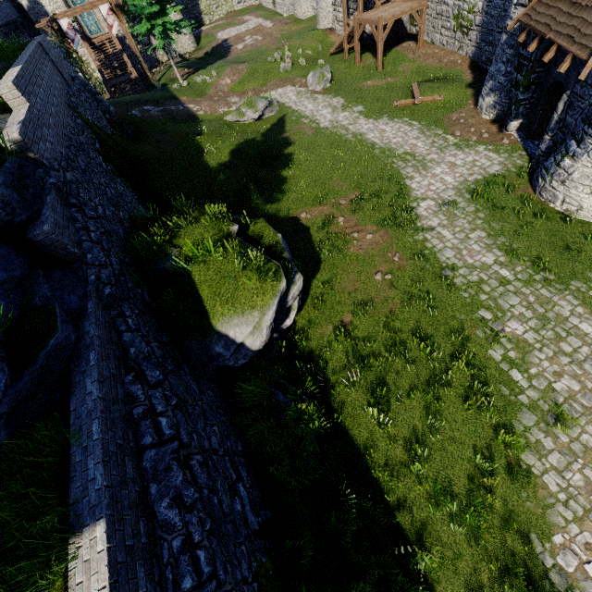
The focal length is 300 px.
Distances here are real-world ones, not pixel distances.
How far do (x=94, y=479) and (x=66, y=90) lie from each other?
63.7 feet

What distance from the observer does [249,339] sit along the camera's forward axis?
799 cm

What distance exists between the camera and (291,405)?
812 cm

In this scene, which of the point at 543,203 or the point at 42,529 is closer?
the point at 42,529

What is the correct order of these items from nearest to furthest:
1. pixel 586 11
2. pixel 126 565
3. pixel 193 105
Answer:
pixel 126 565, pixel 586 11, pixel 193 105

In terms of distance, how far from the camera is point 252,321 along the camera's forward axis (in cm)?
790

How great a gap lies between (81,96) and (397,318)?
21.5 m

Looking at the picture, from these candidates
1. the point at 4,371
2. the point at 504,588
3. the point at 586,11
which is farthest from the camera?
the point at 586,11

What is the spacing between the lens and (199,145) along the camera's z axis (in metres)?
19.8

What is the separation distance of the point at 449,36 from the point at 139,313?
29.1 metres

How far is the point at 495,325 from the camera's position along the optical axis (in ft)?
31.3

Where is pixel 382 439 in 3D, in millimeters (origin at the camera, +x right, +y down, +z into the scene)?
(2408, 4005, 8242)

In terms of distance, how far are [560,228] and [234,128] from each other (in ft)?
70.7

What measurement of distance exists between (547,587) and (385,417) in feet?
14.1

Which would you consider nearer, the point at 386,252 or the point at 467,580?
the point at 467,580

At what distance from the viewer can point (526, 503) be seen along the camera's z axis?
6863 mm

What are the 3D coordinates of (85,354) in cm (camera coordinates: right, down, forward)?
(-414, 115, 582)

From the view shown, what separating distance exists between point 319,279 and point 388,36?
2693 cm

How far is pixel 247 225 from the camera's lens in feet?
34.7

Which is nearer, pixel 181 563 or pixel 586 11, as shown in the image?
pixel 181 563

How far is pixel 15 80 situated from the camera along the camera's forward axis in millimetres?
9289

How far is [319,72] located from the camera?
24.1 m

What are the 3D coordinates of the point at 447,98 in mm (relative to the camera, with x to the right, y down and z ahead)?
(9652, -12604, 18891)
